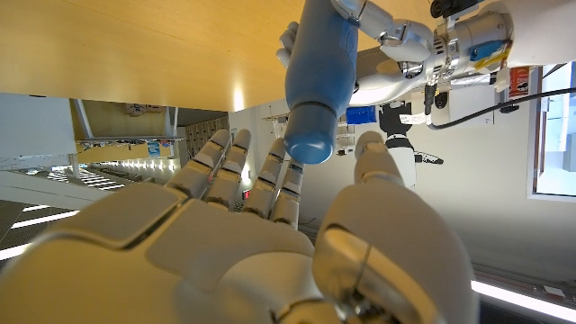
Tell me how far into the scene the spot at 153,31 sits, measured from the camera. In m, please. Digits only. -> 0.67
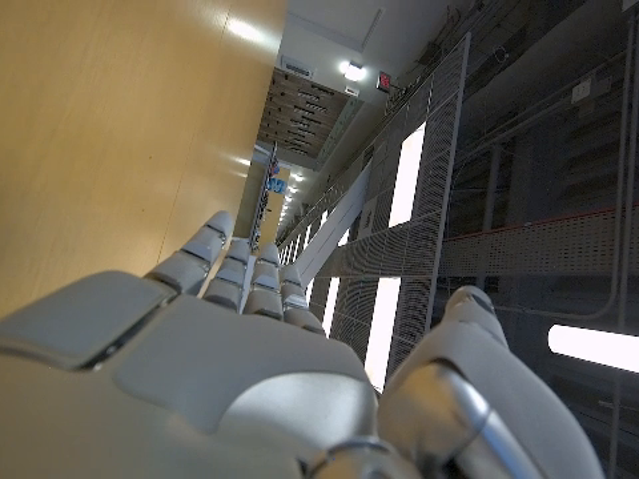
Tell me how far into the scene the spot at 534,244 sits, measured from the camera. In m, please. Digits only. -> 2.17
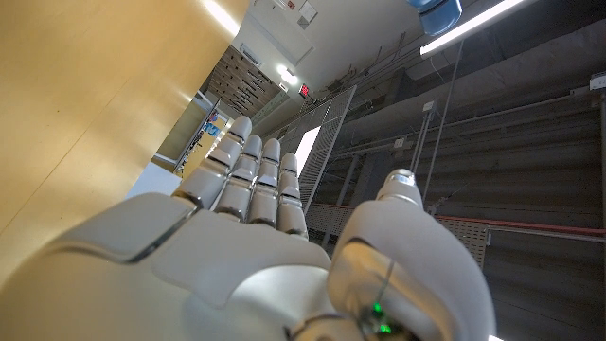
Tell me how far into the scene the spot at 49,42 sits, measured from the camera. In m, please. Digits only. -> 0.28
